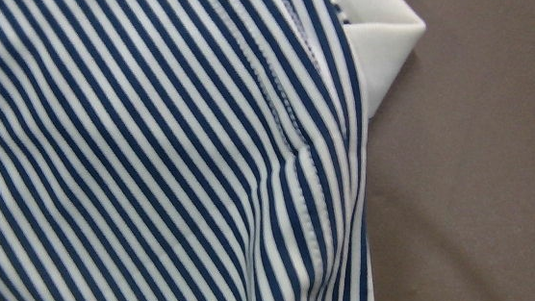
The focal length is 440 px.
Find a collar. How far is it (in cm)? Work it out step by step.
Location: (373, 9)
Edge pixels: (347, 37), (414, 12)
Size in pixels = √((414 - 347)² + (37 - 12)²) = 72 px
Real size ≈ 2.5 cm
Distance = focal length × real size / size in pixels = 440 × 2.5 / 72 = 15.3 cm
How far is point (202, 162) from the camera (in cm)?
15.8
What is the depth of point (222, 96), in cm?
15.8
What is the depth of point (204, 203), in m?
0.160
